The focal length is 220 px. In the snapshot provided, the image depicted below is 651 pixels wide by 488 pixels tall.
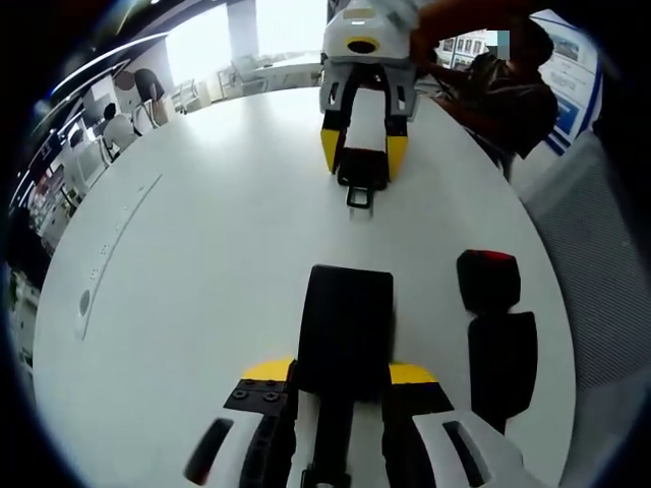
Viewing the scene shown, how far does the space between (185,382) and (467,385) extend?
19.5 centimetres

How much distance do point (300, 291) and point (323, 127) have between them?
0.551 ft

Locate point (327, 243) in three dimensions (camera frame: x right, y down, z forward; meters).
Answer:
(-0.007, -0.012, 0.168)

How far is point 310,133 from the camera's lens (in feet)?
0.898

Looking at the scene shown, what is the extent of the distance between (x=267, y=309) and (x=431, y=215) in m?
0.165

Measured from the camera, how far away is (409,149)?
25.7 centimetres

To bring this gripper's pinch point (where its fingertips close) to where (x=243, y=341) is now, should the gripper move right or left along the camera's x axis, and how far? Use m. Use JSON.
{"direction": "left", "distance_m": 0.065}

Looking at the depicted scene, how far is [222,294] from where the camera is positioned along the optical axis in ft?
0.467

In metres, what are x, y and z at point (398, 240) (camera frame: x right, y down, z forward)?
(0.050, -0.015, 0.171)

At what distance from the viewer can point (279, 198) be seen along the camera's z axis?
0.640 ft

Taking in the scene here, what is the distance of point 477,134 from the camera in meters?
0.633

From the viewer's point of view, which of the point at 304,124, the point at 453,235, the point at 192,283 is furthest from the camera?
the point at 304,124

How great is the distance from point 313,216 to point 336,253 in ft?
0.142

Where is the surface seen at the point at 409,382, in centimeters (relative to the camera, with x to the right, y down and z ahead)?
(3.1, 5.2, 7.6)

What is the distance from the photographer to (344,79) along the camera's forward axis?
165mm

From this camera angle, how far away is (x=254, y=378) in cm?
7.7

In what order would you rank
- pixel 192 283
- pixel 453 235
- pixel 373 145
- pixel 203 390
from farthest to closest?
pixel 373 145, pixel 453 235, pixel 192 283, pixel 203 390

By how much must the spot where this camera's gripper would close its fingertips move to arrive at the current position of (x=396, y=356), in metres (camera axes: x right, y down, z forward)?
(0.034, 0.003, 0.007)

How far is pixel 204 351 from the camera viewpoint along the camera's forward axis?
119 mm

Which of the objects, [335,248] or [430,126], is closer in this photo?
[335,248]

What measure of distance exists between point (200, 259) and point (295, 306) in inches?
3.77

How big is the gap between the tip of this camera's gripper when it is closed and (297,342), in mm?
31

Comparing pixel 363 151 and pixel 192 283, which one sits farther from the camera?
pixel 363 151

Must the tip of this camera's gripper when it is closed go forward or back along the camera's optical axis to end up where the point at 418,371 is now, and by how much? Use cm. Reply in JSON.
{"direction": "back", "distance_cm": 3.2}

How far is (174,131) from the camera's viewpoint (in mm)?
359

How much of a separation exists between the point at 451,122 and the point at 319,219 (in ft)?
1.425
